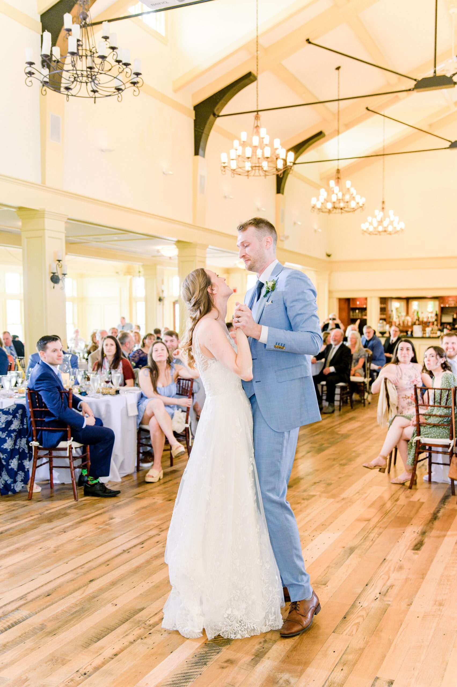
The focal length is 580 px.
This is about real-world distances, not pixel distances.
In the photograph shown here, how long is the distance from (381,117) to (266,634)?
52.2ft

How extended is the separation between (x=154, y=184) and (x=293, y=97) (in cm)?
441

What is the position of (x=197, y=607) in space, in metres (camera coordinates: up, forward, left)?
(-1.17, 2.60, 0.14)

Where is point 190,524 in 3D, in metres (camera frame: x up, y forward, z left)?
(-0.82, 2.64, 0.17)

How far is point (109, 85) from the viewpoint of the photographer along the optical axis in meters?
9.13

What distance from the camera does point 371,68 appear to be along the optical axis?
491 inches

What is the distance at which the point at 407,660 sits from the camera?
243cm

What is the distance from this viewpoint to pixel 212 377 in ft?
8.98

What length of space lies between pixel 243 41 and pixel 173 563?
364 inches

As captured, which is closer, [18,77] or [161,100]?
[18,77]

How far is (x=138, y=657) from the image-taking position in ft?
8.07

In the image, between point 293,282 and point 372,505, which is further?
point 372,505

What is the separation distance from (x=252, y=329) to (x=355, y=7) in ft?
31.0

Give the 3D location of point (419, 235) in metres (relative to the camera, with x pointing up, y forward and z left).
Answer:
(3.22, 17.34, -5.66)

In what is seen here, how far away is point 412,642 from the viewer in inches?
101

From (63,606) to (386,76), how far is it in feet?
43.7

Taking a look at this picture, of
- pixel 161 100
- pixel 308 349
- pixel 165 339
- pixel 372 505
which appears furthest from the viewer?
pixel 161 100

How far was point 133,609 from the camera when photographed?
2.89 meters

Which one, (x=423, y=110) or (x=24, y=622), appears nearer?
(x=24, y=622)

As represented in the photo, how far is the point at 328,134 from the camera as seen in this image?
14.6 metres

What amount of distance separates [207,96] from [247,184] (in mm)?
2838

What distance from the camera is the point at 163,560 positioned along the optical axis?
3475mm

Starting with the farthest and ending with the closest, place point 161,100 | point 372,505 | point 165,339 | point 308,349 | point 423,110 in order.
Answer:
point 423,110 > point 161,100 > point 165,339 > point 372,505 > point 308,349
